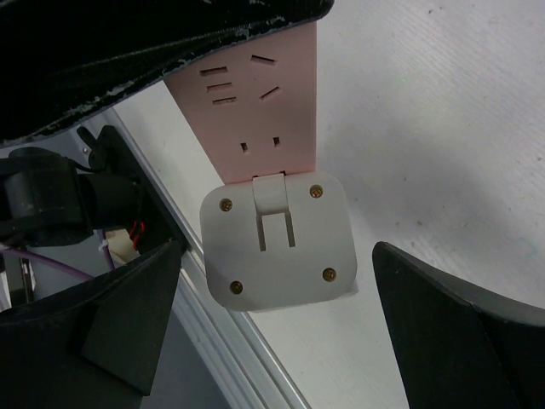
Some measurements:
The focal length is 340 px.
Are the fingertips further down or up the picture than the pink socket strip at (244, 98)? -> down
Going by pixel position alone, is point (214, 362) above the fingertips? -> no
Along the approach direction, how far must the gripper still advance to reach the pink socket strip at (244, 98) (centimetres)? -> 0.6 centimetres
